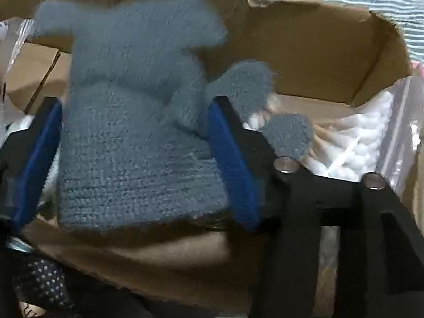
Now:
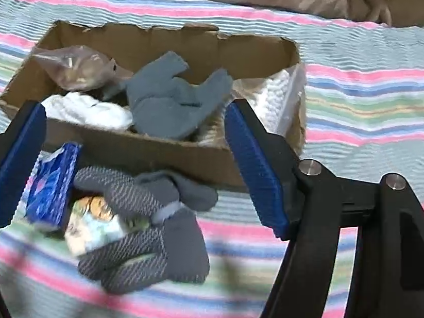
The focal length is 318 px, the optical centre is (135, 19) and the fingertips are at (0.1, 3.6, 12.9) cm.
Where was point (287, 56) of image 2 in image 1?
[375, 50]
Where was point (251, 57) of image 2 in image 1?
[308, 42]
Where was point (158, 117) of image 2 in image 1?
[122, 143]
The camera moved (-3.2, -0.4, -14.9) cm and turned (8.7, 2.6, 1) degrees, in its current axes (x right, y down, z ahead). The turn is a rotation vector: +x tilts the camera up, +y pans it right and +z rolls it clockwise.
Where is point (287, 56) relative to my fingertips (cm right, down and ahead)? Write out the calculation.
In image 1: (375, 50)
Lens distortion: too large to triangulate
Depth ≈ 27.2 cm
Right of the camera ≈ 14.2 cm
Down from the camera ≈ 3.5 cm
From the fingertips = (right, down, depth) - fingertips = (14.2, 3.5, 27.2) - (0.1, 3.6, 12.9) = (14.1, -0.1, 14.3) cm
Between the fingers? no
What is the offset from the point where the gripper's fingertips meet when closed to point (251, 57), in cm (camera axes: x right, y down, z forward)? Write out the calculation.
In image 1: (308, 42)
Lens distortion: too large to triangulate
Depth ≈ 28.8 cm
Right of the camera ≈ 11.0 cm
Down from the camera ≈ 3.6 cm
From the fingertips = (right, down, depth) - fingertips = (11.0, 3.6, 28.8) - (0.1, 3.6, 12.9) = (10.9, 0.0, 15.9) cm
Between the fingers? no
